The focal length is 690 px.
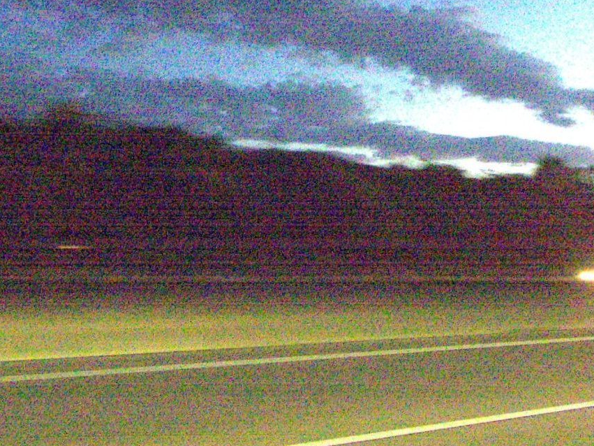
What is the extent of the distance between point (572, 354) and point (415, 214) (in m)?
37.0

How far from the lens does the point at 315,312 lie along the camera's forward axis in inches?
441

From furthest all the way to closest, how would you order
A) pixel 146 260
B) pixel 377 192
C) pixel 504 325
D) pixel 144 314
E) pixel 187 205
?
pixel 377 192 → pixel 187 205 → pixel 146 260 → pixel 504 325 → pixel 144 314

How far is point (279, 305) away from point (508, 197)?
46.5m

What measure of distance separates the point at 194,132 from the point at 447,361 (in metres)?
36.2

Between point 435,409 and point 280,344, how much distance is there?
430 centimetres

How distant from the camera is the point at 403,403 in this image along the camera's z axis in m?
6.74

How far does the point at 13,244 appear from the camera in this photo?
102ft

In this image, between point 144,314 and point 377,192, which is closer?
point 144,314

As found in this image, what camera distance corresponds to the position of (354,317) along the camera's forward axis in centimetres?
1163

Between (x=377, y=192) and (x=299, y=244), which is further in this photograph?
(x=377, y=192)

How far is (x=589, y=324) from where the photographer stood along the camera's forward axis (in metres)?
14.8

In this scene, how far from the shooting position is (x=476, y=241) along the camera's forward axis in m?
49.9

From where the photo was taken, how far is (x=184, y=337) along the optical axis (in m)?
9.78

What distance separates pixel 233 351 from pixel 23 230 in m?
24.6

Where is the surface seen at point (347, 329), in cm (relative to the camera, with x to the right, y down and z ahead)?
(84, 170, 1141)

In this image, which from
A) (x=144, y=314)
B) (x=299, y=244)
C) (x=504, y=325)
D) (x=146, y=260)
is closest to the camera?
(x=144, y=314)

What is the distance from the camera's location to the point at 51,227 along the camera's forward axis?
3408 cm

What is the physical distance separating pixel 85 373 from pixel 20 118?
39.8 metres

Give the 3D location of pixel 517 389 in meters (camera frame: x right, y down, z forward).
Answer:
(2.43, 1.77, 7.66)

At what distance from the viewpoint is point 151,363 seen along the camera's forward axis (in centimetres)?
875

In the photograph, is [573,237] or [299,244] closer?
[299,244]

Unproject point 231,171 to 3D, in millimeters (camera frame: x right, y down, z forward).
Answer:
(-4007, -2944, 41428)
